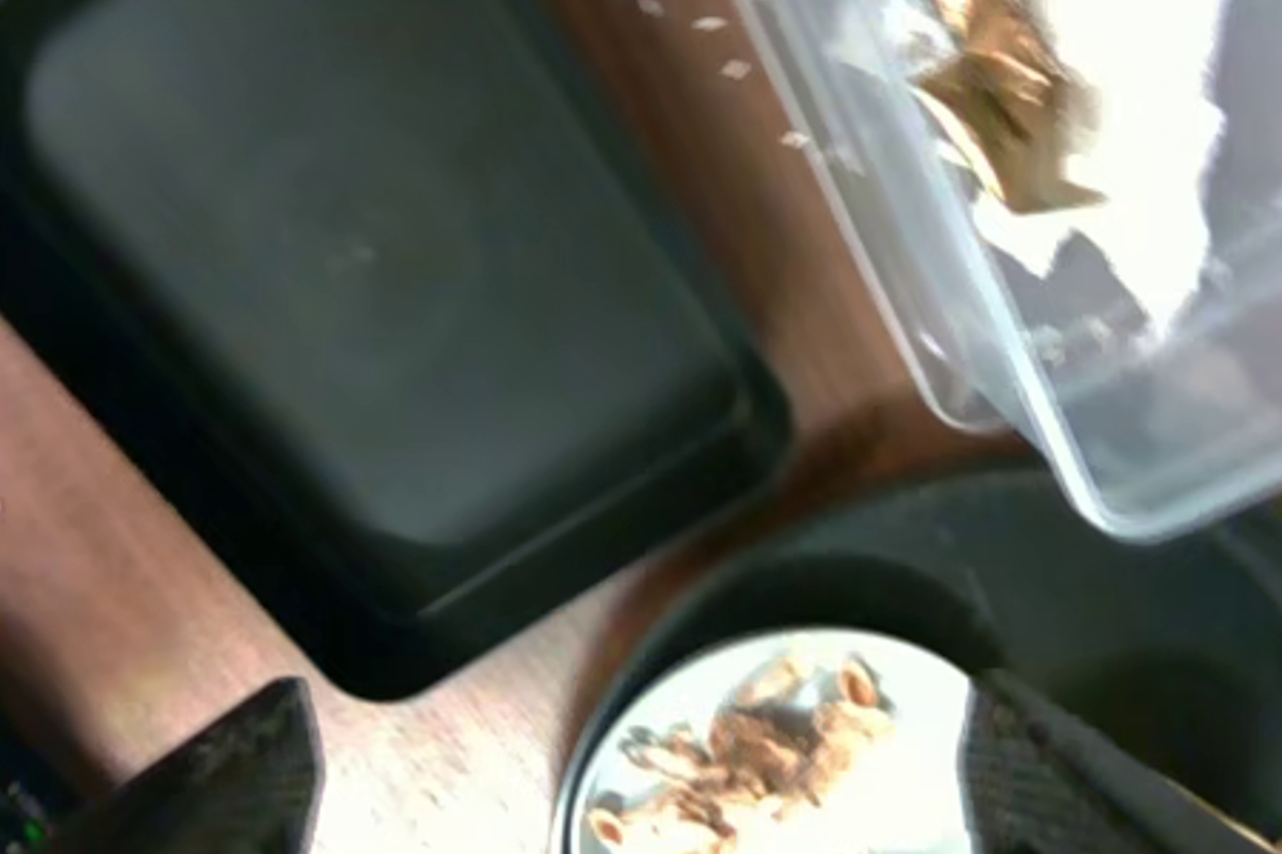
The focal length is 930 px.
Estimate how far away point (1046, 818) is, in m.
0.08
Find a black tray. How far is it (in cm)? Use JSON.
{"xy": [209, 95], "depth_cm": 29.6}
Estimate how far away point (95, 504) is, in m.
0.34
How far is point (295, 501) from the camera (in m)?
0.34
